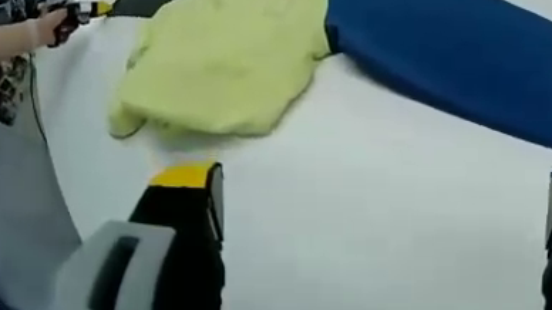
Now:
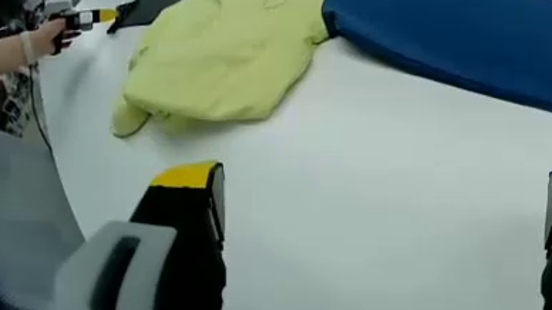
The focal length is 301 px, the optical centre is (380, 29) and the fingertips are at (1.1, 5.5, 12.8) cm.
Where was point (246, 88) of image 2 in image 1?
[246, 101]
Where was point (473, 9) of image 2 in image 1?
[477, 32]
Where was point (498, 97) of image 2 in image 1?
[497, 129]
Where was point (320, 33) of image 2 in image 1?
[322, 48]
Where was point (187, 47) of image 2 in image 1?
[186, 51]
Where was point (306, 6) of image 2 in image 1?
[308, 16]
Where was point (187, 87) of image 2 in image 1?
[186, 94]
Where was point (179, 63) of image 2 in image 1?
[179, 67]
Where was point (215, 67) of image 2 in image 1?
[215, 75]
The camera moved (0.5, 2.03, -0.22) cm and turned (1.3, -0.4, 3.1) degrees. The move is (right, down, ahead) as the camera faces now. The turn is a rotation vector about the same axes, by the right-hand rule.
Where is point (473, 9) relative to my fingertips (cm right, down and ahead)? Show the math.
Same point in image 1: (477, 32)
Lens distortion: small
Without the rotation = (477, 32) rotated by (-1.3, 0.4, -3.1) degrees = (480, 34)
Disparity in y = 34 - 9 = 25 px
Pixels from centre = 34 - 29 = 5 px
Depth = (focal length * move down - pixels from centre * move ahead) / disparity = (301 * 2.03 - 5 * (-0.22)) / 25 = (611.03 - (-1.1)) / 25 = 612.13 / 25 = 24.5 cm
Right of the camera ≈ 7.8 cm
Down from the camera ≈ -1.7 cm
Offset = (right, down, depth) - fingertips = (7.8, -1.7, 24.5) - (1.1, 5.5, 12.8) = (6.7, -7.2, 11.7) cm
Between the fingers? no
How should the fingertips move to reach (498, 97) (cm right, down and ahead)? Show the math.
Same point in image 1: (497, 129)
Lens distortion: too large to triangulate
Depth ≈ 17.7 cm
Right of the camera ≈ 7.5 cm
Down from the camera ≈ 4.3 cm
Offset = (right, down, depth) - fingertips = (7.5, 4.3, 17.7) - (1.1, 5.5, 12.8) = (6.4, -1.2, 4.9) cm
Between the fingers? no
